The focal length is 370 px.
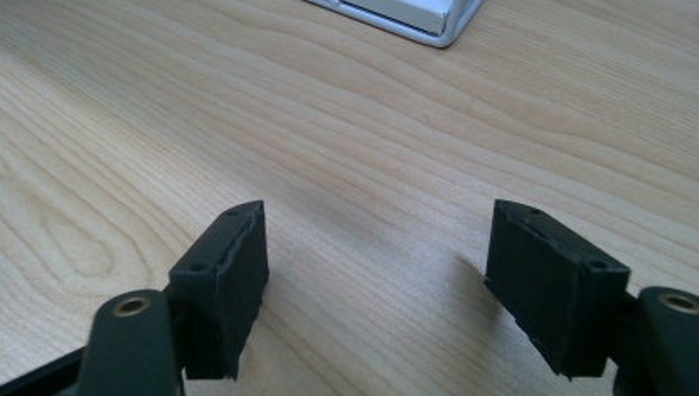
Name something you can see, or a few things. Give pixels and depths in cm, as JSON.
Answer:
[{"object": "rack", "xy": [426, 21], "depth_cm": 16.5}]

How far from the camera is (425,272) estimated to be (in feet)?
0.38

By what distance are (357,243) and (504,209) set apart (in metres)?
0.05

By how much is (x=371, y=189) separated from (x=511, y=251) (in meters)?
0.06

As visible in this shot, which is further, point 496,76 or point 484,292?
point 496,76

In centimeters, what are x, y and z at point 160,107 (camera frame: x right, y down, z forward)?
(-7.6, -3.7, 14.6)

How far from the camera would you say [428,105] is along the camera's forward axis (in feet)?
0.50

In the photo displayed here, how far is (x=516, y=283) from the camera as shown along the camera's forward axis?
3.19 inches

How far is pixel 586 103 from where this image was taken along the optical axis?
0.16 m

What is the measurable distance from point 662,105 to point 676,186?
4.5 centimetres

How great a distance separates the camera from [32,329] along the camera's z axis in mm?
101

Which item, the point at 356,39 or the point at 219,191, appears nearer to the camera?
the point at 219,191

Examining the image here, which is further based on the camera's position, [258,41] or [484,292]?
[258,41]

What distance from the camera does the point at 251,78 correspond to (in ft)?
0.51

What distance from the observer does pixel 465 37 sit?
0.18 meters

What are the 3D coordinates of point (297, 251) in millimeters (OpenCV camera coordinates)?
(-17, 17, 117)

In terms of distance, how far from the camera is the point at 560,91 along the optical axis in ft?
0.53

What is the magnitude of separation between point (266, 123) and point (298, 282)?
0.215ft
